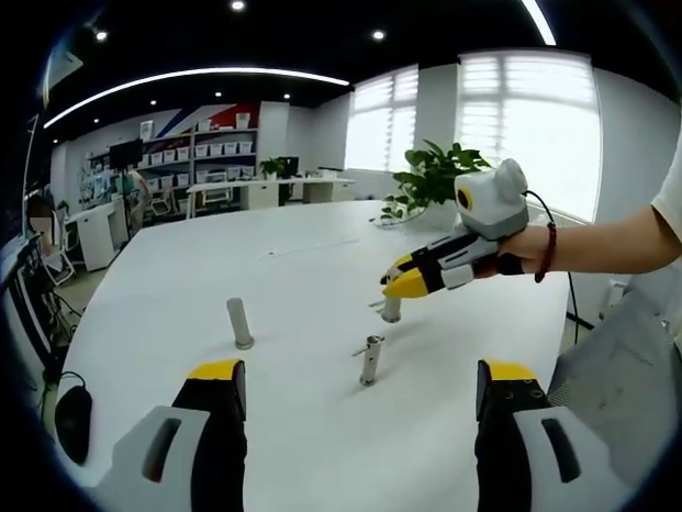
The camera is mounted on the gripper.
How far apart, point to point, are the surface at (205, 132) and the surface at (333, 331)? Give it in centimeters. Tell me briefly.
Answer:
The real-world distance between the surface at (205, 132) and the surface at (333, 331) is approximately 536.5 centimeters.
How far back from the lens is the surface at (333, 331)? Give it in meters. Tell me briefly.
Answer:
The surface at (333, 331) appears at a camera distance of 0.303 meters.
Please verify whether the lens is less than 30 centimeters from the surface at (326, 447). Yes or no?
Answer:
Yes
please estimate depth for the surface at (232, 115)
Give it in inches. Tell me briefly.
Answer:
The distance between the lens and the surface at (232, 115) is 166.9 inches.
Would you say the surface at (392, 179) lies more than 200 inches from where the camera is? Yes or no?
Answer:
No
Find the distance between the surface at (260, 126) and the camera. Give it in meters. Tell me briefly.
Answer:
Looking through the camera, the surface at (260, 126) is about 4.579 meters away.
